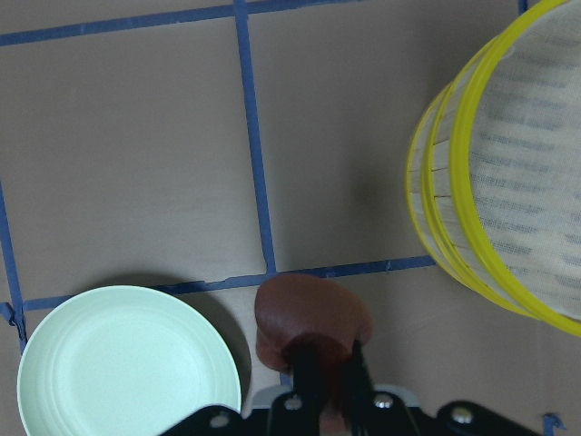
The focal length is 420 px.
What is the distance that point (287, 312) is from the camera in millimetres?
173

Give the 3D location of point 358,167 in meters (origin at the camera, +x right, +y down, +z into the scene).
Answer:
(0.058, -0.047, 0.376)

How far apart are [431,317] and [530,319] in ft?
0.297

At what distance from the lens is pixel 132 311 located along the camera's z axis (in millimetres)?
384

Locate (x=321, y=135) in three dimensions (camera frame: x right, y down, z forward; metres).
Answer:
(0.026, -0.075, 0.374)

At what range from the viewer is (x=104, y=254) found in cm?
38.6

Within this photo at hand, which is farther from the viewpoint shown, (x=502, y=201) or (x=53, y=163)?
(x=53, y=163)

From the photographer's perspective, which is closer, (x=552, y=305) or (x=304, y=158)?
(x=552, y=305)

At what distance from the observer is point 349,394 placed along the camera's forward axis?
0.419 feet

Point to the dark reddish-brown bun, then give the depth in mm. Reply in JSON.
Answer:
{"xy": [309, 318], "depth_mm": 167}

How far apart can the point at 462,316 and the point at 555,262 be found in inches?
4.41

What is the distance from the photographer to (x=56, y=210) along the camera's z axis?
38.4 centimetres

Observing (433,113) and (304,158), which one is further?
(304,158)

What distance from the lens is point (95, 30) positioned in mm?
371

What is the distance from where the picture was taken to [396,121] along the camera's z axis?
372 mm

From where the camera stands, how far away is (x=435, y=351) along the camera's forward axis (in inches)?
15.30

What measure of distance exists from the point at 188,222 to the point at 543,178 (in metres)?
0.286

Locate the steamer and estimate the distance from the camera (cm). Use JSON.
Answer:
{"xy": [508, 182], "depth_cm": 29.9}

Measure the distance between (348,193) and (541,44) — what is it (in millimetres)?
179
